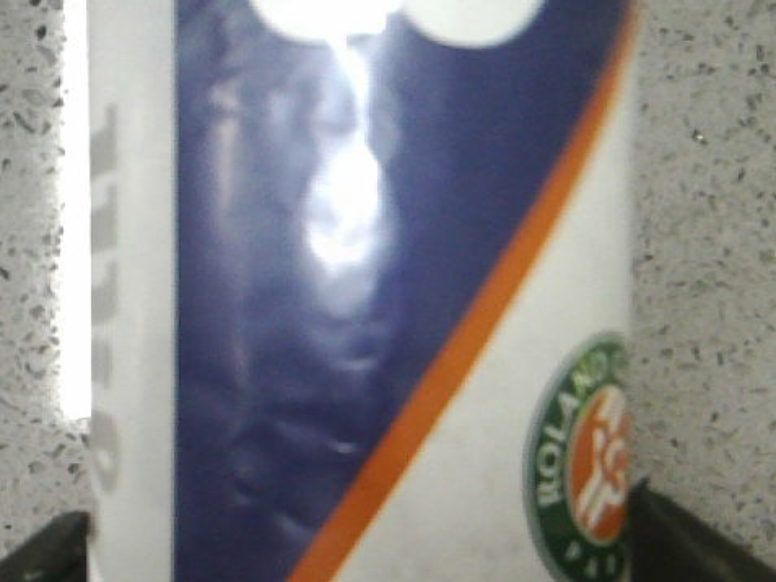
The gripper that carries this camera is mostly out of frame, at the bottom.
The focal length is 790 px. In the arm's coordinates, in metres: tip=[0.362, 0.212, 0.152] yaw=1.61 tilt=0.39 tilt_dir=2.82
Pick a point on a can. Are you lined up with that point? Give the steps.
Can: pixel (360, 173)
Spot straight below the gripper: (362, 560)
Error right in the picture ≈ -0.005 m
Error up in the picture ≈ 0.047 m
Picture right, in the arm's axes = (cos(yaw), sin(yaw)) = (cos(1.61), sin(1.61)) = (-0.039, 0.999)
Picture up, in the arm's axes = (-sin(yaw), cos(yaw)) = (-0.999, -0.039)
Move = error right · picture right + error up · picture up = -0.005 · (-0.039, 0.999) + 0.047 · (-0.999, -0.039) = (-0.047, -0.007) m
Target = tip + move = (0.362, 0.212) + (-0.047, -0.007) = (0.315, 0.205) m
Distance to move = √((-0.047)² + (-0.007)²) = 0.048 m
Lined up (within 0.02 m)? 0.048 ≥ 0.02, so no
